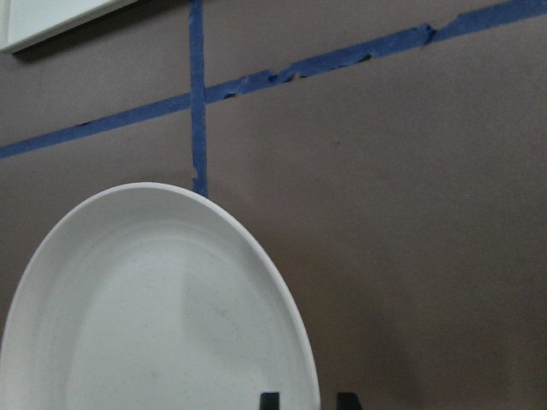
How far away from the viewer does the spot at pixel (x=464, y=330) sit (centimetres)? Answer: 15.5 cm
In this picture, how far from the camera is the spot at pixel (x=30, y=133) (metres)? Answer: 0.286 m
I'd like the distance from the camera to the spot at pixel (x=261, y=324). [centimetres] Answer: 18.5 cm
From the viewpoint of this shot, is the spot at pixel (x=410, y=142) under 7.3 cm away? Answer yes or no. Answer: no
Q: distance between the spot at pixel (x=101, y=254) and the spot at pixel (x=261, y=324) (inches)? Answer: 4.3 in
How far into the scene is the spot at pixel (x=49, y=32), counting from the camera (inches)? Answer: 11.0 in
